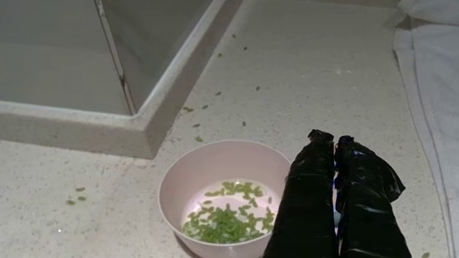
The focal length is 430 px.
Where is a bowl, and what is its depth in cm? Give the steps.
Position in the image: (229, 160)
Opposite edges: (162, 181), (263, 210)
Span in pixels = √((263 - 162)² + (210 - 181)²) = 105 px
True span ≈ 9.4 cm
Depth = focal length · true span / span in pixels = 430 · 9.4 / 105 = 38.5 cm
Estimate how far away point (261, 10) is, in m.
0.678
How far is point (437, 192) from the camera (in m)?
0.419
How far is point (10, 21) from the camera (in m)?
0.369
